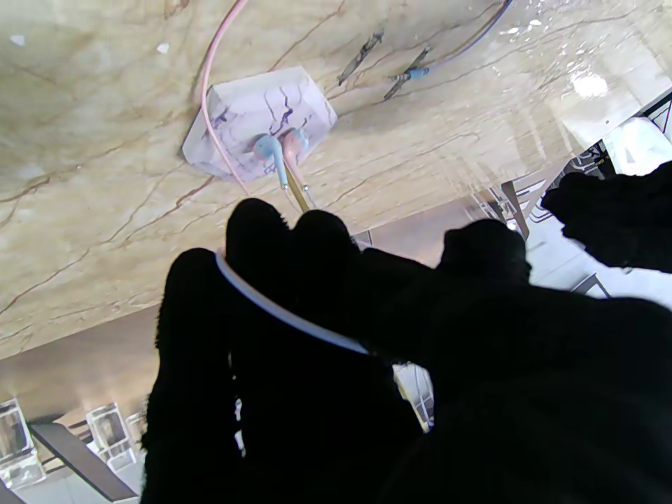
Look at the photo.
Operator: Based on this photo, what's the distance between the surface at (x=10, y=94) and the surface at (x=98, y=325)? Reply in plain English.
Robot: My estimate is 0.340 m.
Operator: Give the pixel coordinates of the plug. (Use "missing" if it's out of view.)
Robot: (x=412, y=72)
